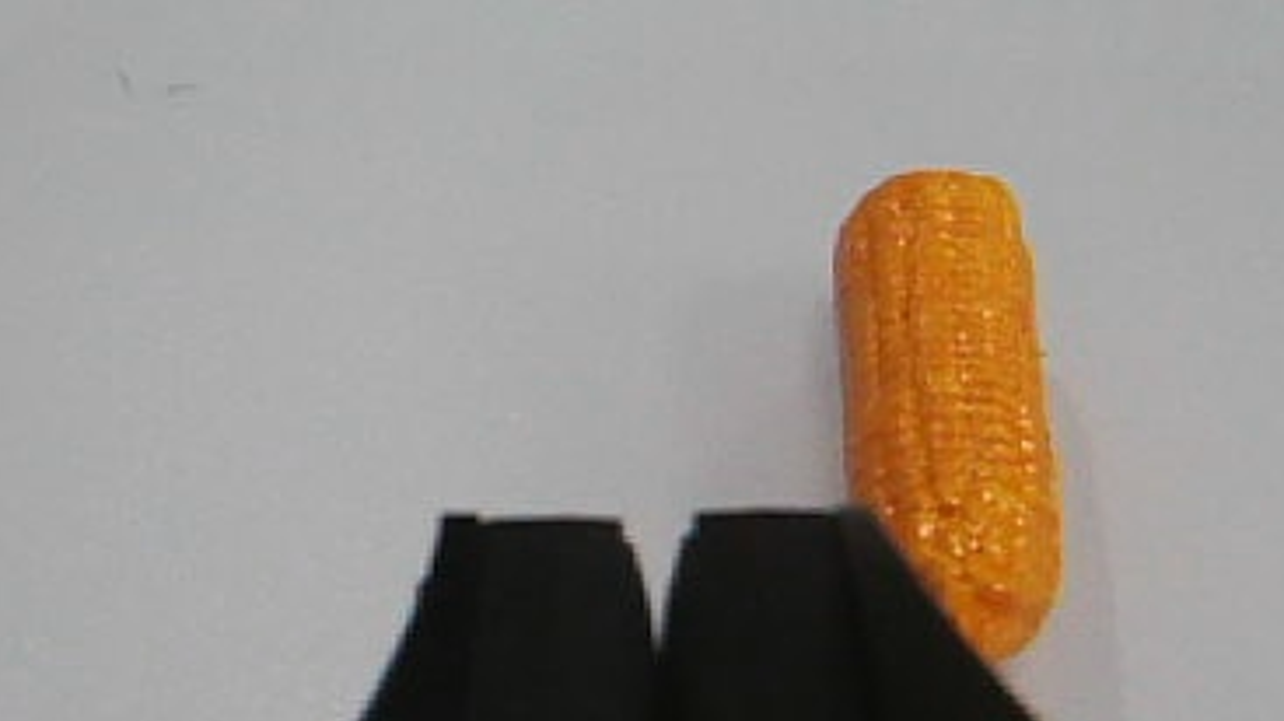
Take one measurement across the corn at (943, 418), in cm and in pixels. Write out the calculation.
Actual size ~ 4.0 cm
Opposite edges: (844, 430), (1049, 406)
Size in the image = sqrt((1049 - 844)**2 + (430 - 406)**2) = 206 px
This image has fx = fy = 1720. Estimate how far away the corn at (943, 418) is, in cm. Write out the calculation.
Depth = focal length * actual size / size in the image = 1720 * 4.0 / 206 = 33.4 cm
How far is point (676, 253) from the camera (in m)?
0.445
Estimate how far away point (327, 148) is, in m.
0.503
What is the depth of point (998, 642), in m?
0.313
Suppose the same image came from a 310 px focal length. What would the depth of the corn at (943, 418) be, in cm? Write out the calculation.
Depth = focal length * actual size / size in the image = 310 * 4.0 / 206 = 6.0 cm
